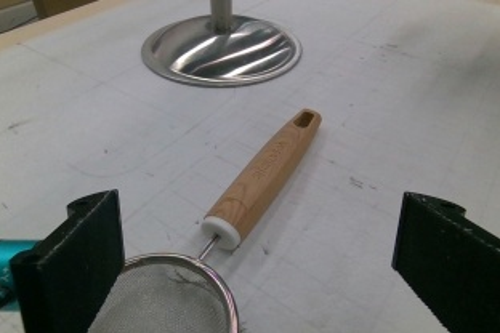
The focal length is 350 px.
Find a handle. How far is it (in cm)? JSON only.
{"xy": [234, 213], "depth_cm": 16.3}
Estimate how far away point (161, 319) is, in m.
0.15
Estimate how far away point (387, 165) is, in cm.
21.5
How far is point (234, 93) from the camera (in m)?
0.27
